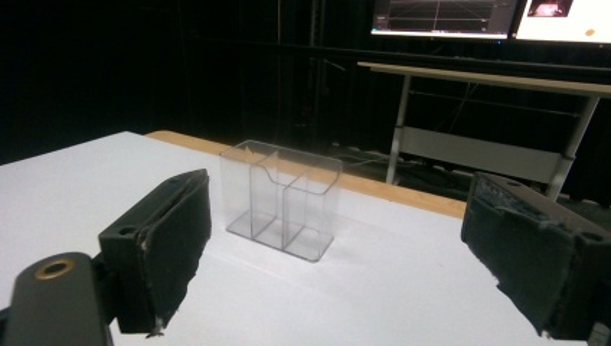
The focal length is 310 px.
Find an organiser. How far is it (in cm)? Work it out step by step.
Location: (270, 209)
Endpoints: (223, 187), (334, 212)
Size in pixels = √((334 - 223)² + (212 - 187)²) = 114 px
True size ≈ 13.0 cm
Depth = focal length × true size / size in pixels = 310 × 13.0 / 114 = 35.4 cm
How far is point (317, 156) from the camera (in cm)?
35.9
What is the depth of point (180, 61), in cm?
150.4
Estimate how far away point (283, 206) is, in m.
0.329
